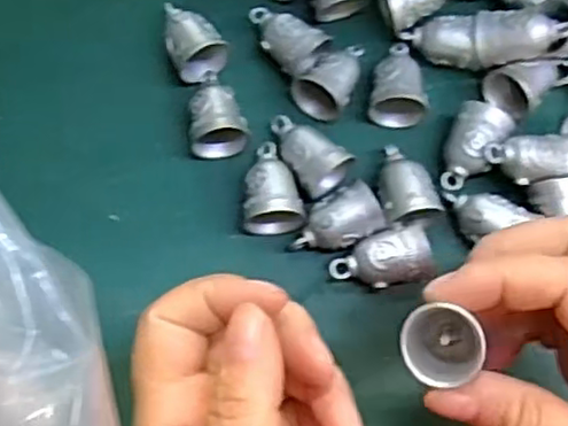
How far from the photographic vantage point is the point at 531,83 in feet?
1.078

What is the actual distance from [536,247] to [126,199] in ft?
0.532

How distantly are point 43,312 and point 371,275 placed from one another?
181mm

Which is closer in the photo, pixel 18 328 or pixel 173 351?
pixel 18 328

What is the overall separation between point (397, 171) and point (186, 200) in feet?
0.294

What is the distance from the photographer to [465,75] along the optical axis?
0.344 m

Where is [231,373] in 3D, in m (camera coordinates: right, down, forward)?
(-0.015, 0.045, 0.209)

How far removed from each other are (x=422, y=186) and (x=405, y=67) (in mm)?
55

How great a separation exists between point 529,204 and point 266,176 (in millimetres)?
113

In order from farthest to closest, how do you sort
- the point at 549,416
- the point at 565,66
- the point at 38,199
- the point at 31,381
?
the point at 565,66 → the point at 38,199 → the point at 549,416 → the point at 31,381

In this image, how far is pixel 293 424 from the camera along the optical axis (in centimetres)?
25.4

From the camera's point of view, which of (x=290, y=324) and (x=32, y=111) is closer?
(x=290, y=324)

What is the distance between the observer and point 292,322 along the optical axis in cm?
23.6

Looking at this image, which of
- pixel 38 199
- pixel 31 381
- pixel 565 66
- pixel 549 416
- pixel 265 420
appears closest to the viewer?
pixel 31 381

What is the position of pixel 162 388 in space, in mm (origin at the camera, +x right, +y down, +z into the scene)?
(-35, 51, 216)

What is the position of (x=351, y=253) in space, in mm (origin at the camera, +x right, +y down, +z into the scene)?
(27, 16, 305)

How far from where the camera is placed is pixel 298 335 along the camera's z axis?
234 millimetres

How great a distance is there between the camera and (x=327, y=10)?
33.5cm

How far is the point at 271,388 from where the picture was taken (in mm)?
207

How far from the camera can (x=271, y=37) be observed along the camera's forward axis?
0.322m

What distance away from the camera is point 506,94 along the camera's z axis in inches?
13.42

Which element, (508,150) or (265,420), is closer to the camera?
(265,420)

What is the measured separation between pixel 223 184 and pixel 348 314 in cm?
7.6
